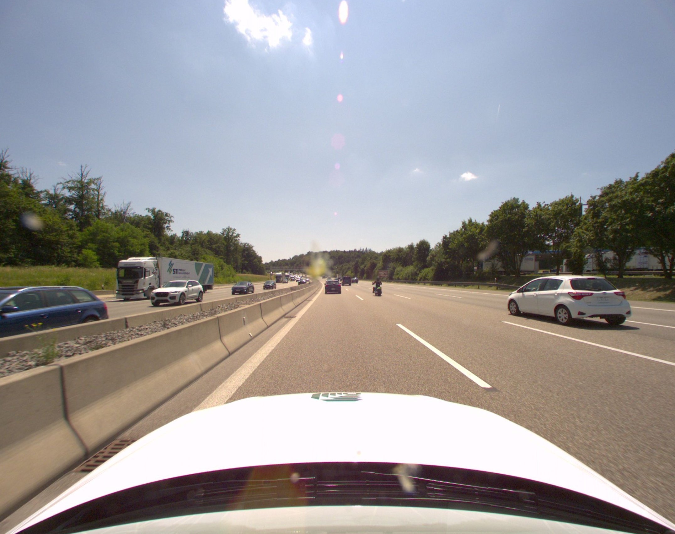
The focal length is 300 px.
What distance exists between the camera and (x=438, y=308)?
14.5m

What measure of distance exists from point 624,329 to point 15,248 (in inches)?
2397

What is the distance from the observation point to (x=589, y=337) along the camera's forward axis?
23.7 ft

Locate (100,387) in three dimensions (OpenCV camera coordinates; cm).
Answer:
(-234, 117, 292)

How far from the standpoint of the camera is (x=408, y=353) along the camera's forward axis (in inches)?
235

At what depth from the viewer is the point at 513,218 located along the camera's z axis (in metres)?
39.7

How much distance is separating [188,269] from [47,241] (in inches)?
1114

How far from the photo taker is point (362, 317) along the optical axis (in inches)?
468

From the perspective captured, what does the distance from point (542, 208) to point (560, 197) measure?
219 centimetres

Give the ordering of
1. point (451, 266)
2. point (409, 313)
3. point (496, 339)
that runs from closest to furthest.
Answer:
point (496, 339) < point (409, 313) < point (451, 266)

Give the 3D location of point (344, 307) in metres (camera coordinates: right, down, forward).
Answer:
(0.33, 2.15, 16.31)

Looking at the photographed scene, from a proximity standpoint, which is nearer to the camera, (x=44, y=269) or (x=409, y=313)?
(x=409, y=313)

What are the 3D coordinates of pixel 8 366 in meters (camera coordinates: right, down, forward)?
(-3.67, 1.10, 3.28)

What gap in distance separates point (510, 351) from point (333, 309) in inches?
384

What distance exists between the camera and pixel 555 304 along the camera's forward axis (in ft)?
31.3

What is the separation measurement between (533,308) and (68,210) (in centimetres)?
9287

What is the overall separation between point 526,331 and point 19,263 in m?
57.4

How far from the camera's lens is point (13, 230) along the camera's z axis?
41.2 meters

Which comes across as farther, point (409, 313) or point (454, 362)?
point (409, 313)

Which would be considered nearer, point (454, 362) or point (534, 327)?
point (454, 362)

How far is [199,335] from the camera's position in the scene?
5.17 meters

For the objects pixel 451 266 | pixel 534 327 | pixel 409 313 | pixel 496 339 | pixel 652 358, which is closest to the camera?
pixel 652 358

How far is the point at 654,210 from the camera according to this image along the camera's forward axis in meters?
22.4
